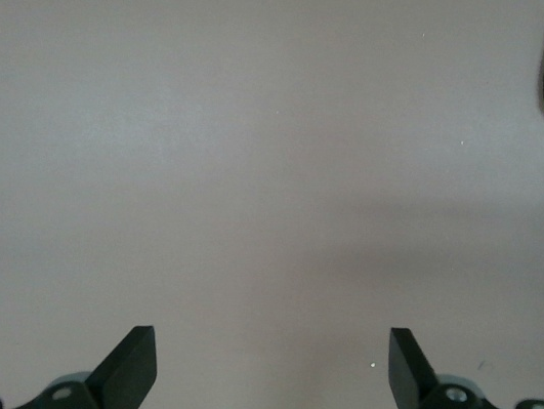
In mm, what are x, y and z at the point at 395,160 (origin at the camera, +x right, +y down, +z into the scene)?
(198, -70, 621)

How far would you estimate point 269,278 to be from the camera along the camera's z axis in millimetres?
644

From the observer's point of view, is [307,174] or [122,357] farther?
[307,174]

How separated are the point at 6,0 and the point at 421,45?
2.056 feet

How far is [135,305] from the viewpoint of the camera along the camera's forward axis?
25.71 inches

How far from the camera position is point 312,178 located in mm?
625

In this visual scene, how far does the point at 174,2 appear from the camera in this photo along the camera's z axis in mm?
602

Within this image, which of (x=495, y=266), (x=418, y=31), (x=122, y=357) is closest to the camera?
(x=122, y=357)

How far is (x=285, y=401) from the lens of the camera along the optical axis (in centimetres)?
66.7

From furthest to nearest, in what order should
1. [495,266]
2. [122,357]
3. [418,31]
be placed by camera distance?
[495,266] → [418,31] → [122,357]

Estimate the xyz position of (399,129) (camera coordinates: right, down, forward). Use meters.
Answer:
(0.201, -0.118, 0.615)

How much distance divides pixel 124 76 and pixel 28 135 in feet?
0.571

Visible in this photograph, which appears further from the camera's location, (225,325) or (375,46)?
(225,325)

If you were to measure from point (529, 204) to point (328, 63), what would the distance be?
0.402m

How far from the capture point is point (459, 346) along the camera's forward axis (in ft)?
2.143

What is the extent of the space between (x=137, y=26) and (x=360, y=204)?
43.6 cm

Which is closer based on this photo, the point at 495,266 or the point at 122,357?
the point at 122,357

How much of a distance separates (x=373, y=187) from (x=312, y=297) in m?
0.205

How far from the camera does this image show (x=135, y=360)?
0.136 m

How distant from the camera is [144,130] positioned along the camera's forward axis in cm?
62.3

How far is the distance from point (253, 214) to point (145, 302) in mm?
225

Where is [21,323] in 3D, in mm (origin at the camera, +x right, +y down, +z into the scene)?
(-401, 190, 659)

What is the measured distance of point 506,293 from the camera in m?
0.642
